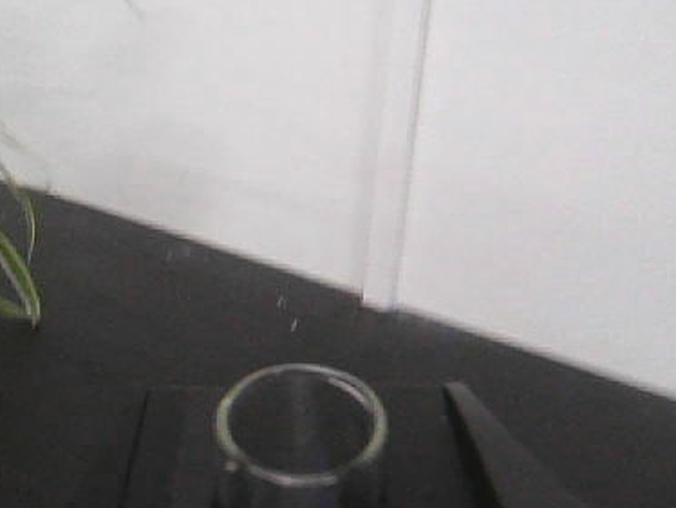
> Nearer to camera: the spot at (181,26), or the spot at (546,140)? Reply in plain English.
The spot at (546,140) is nearer the lens.
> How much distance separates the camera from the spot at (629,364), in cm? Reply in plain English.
I'd say 70.4 cm.
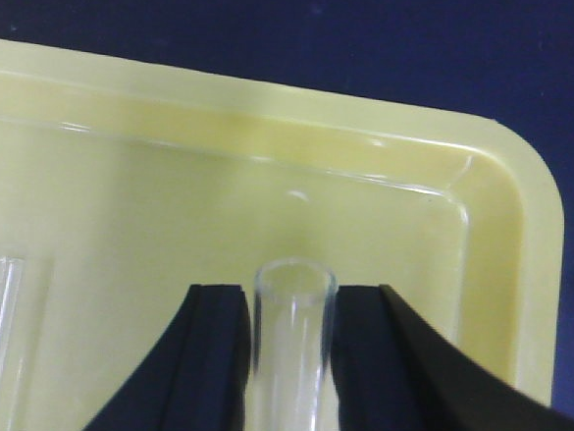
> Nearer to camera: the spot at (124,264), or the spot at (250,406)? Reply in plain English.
The spot at (250,406) is nearer the lens.
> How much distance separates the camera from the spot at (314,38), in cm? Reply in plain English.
I'd say 21.0 cm.
